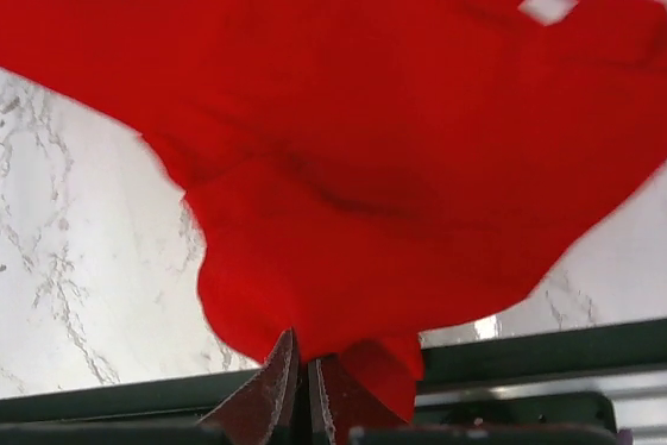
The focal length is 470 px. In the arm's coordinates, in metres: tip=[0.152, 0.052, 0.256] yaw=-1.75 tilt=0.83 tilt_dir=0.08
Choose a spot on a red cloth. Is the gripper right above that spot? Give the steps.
Red cloth: at (389, 157)
Going straight down, the gripper lands at: (386, 282)
Error right in the picture ≈ 0.006 m
Error up in the picture ≈ 0.094 m
Picture right, in the arm's axes = (cos(yaw), sin(yaw)) = (cos(-1.75), sin(-1.75)) = (-0.178, -0.984)
Picture up, in the arm's axes = (-sin(yaw), cos(yaw)) = (0.984, -0.178)
Move = error right × picture right + error up × picture up = 0.006 × (-0.178, -0.984) + 0.094 × (0.984, -0.178) = (0.091, -0.023) m
Target = tip + move = (0.152, 0.052) + (0.091, -0.023) = (0.243, 0.029) m
Length of the move = √(0.091² + (-0.023)²) = 0.094 m
Lined up (within 0.02 m)? 0.094 ≥ 0.02, so no
